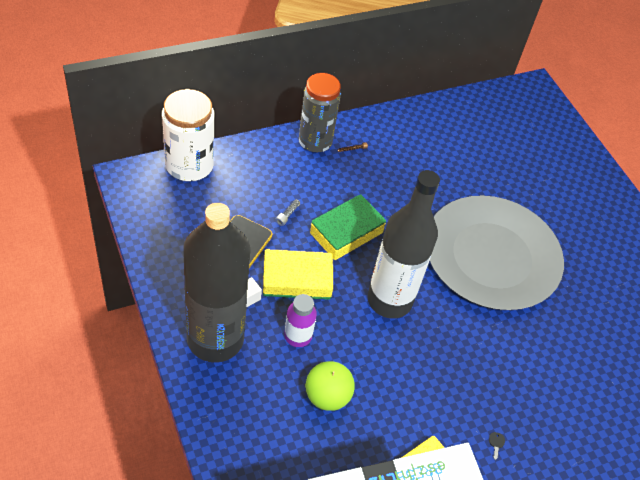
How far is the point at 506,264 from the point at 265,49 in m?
0.580

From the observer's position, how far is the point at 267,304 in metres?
1.347

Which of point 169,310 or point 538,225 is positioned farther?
point 538,225

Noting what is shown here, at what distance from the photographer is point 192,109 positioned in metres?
1.381

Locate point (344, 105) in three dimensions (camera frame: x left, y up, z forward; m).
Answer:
(-0.051, 0.279, 1.753)

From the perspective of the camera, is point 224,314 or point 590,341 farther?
point 590,341

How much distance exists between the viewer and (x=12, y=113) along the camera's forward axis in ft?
7.743

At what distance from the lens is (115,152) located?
1605mm

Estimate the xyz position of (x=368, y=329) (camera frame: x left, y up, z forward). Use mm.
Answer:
(-77, -142, 1339)

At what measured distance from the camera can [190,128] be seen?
1.376 metres

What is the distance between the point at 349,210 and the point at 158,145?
43.4 cm

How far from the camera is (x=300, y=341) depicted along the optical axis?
129.3cm

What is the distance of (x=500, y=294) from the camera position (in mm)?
1396

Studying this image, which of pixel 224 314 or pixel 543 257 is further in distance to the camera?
pixel 543 257

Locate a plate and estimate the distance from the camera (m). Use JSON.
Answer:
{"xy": [496, 253], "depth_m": 1.452}

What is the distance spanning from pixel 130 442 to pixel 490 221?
91.9 centimetres

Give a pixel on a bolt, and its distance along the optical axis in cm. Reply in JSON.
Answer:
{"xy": [287, 213], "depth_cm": 144.2}

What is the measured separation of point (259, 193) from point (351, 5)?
793 mm

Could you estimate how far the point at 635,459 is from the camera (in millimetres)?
1255
